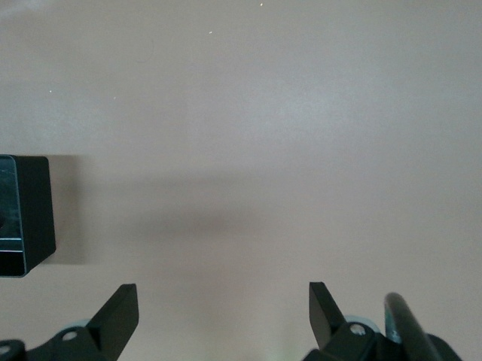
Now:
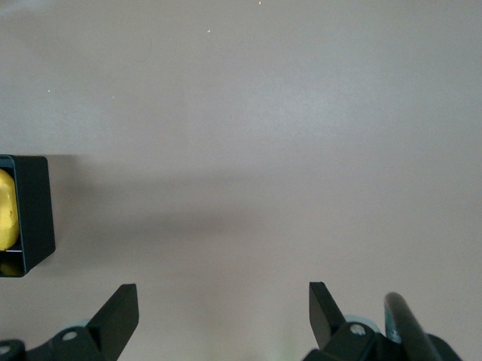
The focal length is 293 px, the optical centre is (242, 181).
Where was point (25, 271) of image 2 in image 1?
[26, 271]
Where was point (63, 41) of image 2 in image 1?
[65, 42]
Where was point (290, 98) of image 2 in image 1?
[291, 100]
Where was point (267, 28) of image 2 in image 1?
[269, 29]
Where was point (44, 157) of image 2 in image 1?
[45, 157]
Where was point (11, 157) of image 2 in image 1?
[12, 157]
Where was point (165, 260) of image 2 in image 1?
[165, 261]
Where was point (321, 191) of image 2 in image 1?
[322, 192]
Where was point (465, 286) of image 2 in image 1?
[466, 288]
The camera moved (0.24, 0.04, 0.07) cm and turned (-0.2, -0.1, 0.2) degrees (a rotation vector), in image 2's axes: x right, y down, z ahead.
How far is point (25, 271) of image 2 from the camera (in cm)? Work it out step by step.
Same point in image 1: (26, 271)
Lens distortion: small
With the camera's turn undone = (26, 271) rotated by (0.2, 0.1, -0.2) degrees = (27, 271)
Parallax in x = 27 - 25 = 2 px, too small to triangulate
Depth by eye: about 56.3 cm
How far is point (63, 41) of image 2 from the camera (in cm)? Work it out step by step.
Same point in image 1: (65, 42)
Lens distortion: small
With the camera's turn undone = (65, 42) rotated by (0.2, 0.1, -0.2) degrees = (65, 42)
Parallax in x = 65 - 63 = 2 px, too small to triangulate
Depth by eye: about 59.7 cm
